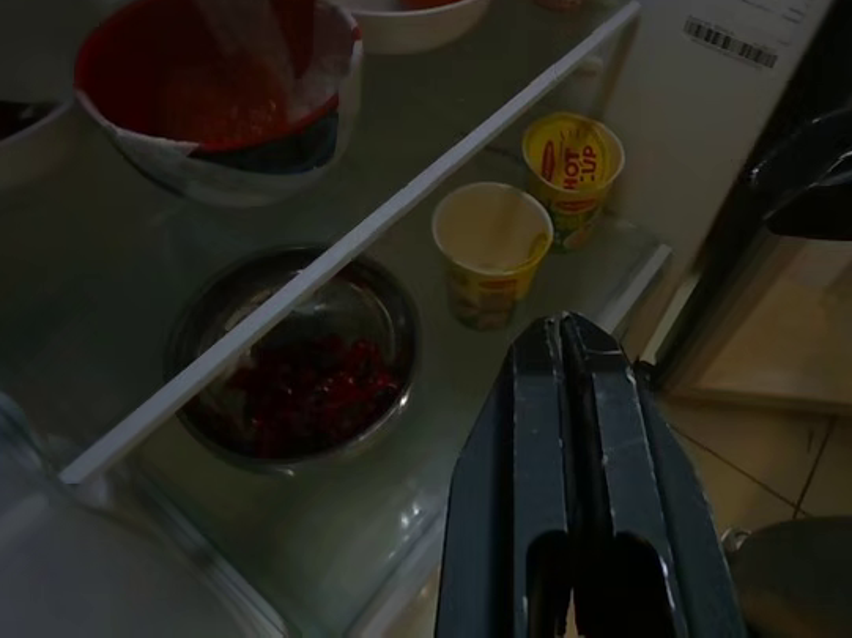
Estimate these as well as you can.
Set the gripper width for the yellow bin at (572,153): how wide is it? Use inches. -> about 3.5 inches
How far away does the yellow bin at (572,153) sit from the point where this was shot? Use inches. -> about 23.7 inches
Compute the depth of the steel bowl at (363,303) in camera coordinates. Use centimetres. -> about 56.7 centimetres
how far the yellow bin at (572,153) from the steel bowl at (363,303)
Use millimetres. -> about 240 millimetres
